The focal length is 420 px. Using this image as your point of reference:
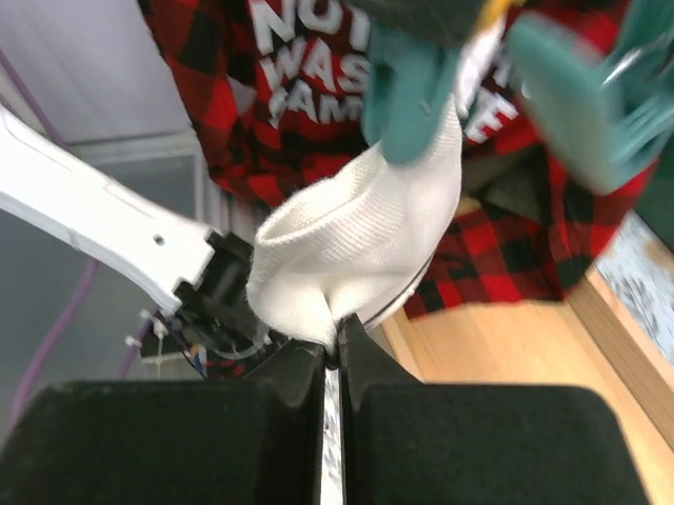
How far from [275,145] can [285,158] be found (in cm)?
3.5

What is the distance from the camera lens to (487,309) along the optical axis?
1.491 ft

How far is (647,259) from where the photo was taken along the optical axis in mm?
497

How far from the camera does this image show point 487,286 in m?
0.47

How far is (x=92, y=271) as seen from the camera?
0.47 metres

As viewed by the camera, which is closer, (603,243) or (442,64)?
(442,64)

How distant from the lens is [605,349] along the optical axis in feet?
1.40

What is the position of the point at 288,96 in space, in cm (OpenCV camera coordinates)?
(-4.3, -14.2, 36.4)

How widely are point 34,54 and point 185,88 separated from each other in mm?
263

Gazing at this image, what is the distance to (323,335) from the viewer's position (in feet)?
0.35

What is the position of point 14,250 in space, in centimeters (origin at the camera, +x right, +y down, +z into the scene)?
(-37.8, -0.7, 47.8)

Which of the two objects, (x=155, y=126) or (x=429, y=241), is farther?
(x=155, y=126)

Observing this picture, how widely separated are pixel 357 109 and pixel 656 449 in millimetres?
424

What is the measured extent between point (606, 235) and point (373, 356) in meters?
0.38

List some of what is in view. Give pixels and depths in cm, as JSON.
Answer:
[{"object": "sock", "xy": [358, 237], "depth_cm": 10.5}, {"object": "blurred teal clip", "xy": [409, 89], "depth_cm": 10.8}]

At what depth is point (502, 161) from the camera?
43.2 centimetres

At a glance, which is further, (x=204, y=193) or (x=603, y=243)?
(x=204, y=193)

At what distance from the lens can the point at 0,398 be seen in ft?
1.31
